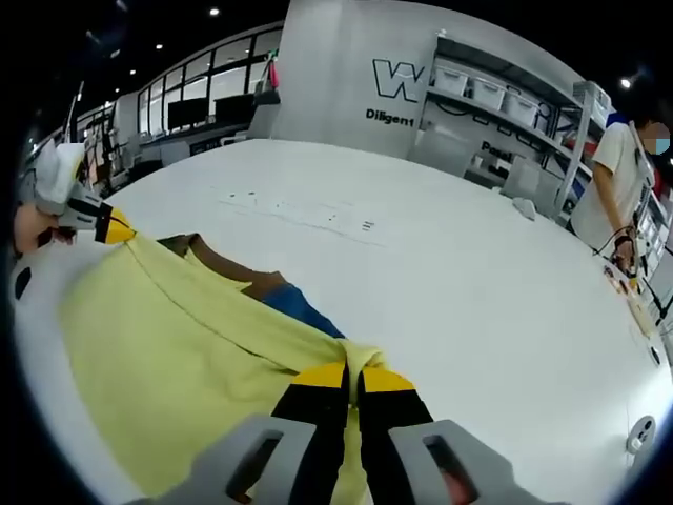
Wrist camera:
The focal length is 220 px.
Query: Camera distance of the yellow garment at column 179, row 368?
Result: 10.3 cm or so.
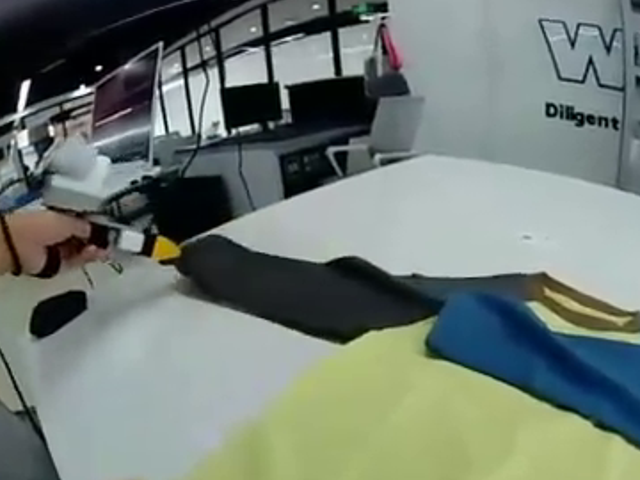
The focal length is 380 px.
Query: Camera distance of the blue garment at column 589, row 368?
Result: 21.8 cm or so.
